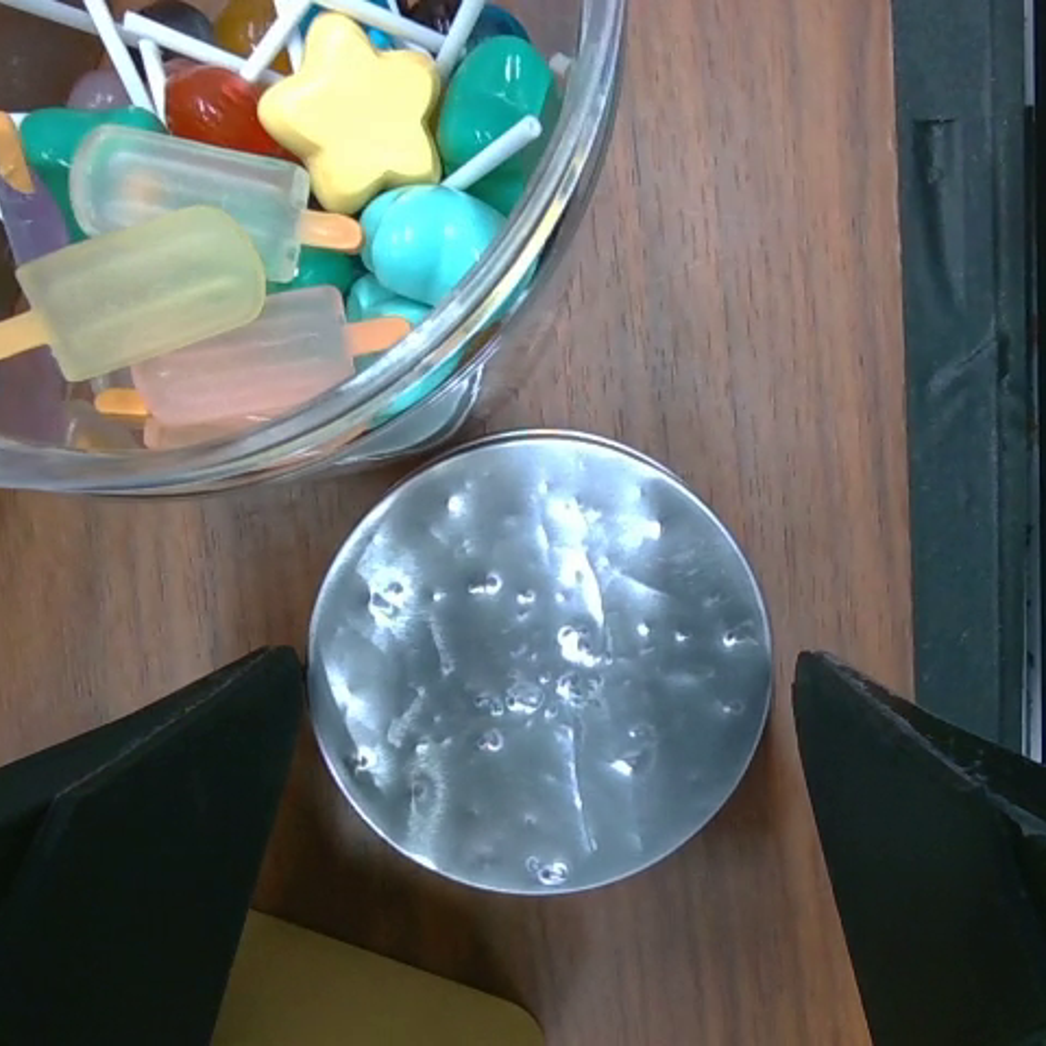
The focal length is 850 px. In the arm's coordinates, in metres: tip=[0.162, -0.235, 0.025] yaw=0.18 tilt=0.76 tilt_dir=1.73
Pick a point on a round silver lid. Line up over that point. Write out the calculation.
Round silver lid: at (543, 661)
Spot straight below the gripper: (546, 670)
Offset right in the image ≈ 0.000 m
Offset up in the image ≈ 0.003 m
Image right, in the arm's axes = (cos(yaw), sin(yaw)) = (cos(0.18), sin(0.18)) = (0.984, 0.179)
Image up, in the arm's axes = (-sin(yaw), cos(yaw)) = (-0.179, 0.984)
Move = offset right × image right + offset up × image up = 0.000 × (0.984, 0.179) + 0.003 × (-0.179, 0.984) = (-0.001, 0.003) m
Target = tip + move = (0.162, -0.235) + (-0.001, 0.003) = (0.161, -0.232) m
Distance to move = √((-0.001)² + 0.003²) = 0.003 m
Lined up already (within 0.02 m)? 0.003 < 0.02, so yes
